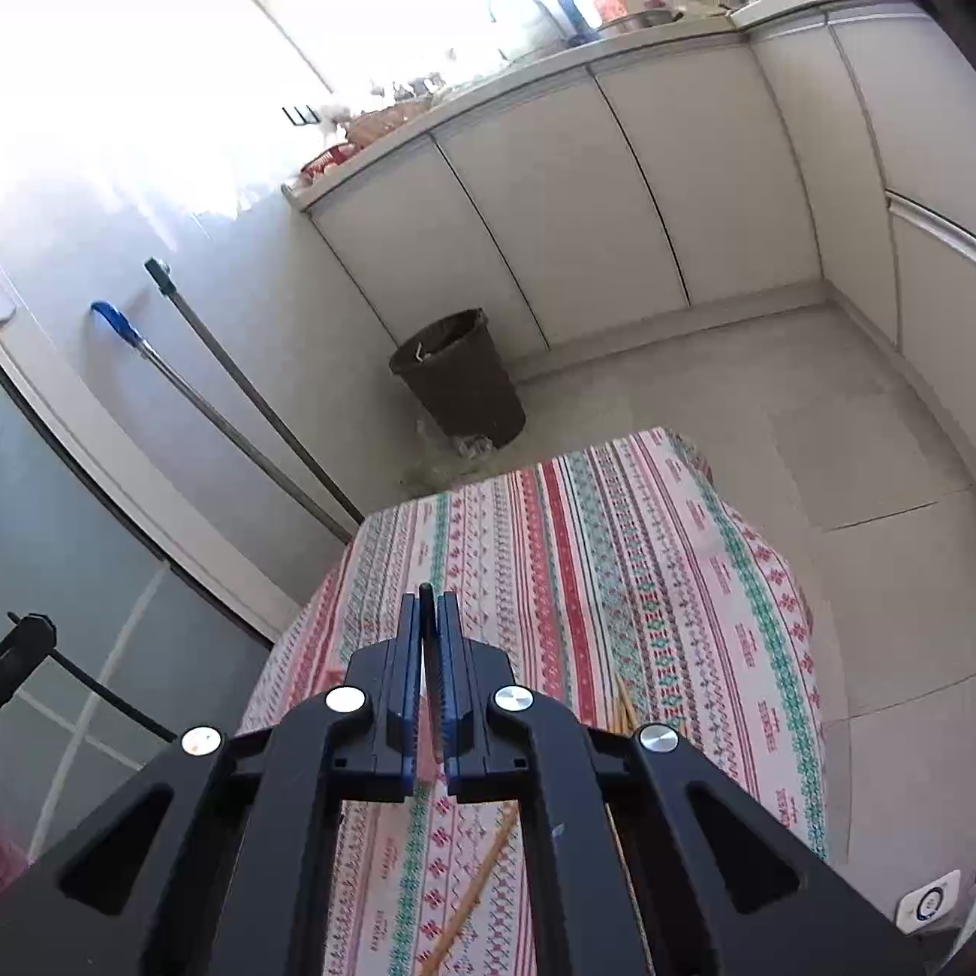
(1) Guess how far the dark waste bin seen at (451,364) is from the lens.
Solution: 97.0 cm.
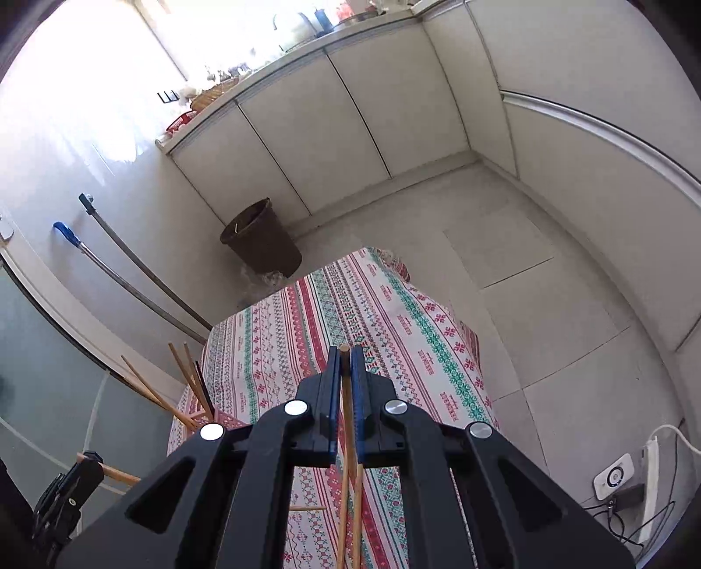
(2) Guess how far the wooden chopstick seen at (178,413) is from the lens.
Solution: 30.2 cm.
